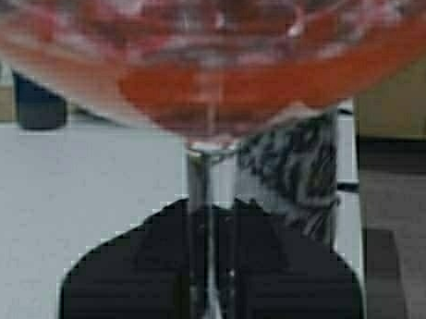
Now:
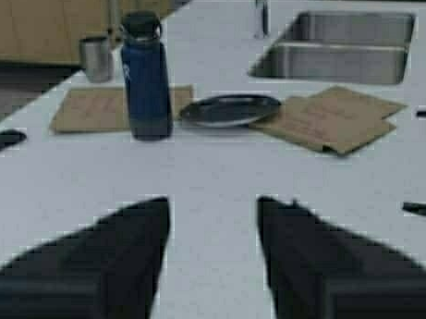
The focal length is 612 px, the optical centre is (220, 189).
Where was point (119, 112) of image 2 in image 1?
[4, 104]
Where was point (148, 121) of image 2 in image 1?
[37, 105]
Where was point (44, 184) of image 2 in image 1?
out of view
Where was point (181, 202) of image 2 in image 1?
[72, 181]
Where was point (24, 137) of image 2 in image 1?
out of view
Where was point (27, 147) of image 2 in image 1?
out of view
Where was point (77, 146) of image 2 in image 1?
out of view
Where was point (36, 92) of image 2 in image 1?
out of view
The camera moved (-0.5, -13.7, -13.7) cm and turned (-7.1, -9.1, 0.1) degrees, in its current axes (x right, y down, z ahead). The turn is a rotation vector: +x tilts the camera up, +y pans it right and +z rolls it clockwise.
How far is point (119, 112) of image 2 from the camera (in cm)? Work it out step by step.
In image 1: (4, 104)
Lens distortion: small
Corrected for the turn = (4, 104) rotated by (7.1, 9.1, -0.1) degrees = (104, 30)
Disparity in y = 30 - 112 = -82 px
Pixels from centre = 30 - 189 = -159 px
Depth = (focal length · move down - pixels from centre · move ahead) / disparity = (612 · (-13.7) - (-159) · (-13.7)) / (-82) = (-8384.4 - 2178.3) / (-82) = -10562.7 / (-82) = 128.8 cm
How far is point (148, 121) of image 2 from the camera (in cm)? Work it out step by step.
In image 1: (37, 105)
Lens distortion: small
Corrected for the turn = (37, 105) rotated by (7.1, 9.1, -0.1) degrees = (136, 30)
Disparity in y = 30 - 121 = -91 px
Pixels from centre = 30 - 189 = -159 px
Depth = (focal length · move down - pixels from centre · move ahead) / disparity = (612 · (-13.7) - (-159) · (-13.7)) / (-91) = (-8384.4 - 2178.3) / (-91) = -10562.7 / (-91) = 116.1 cm
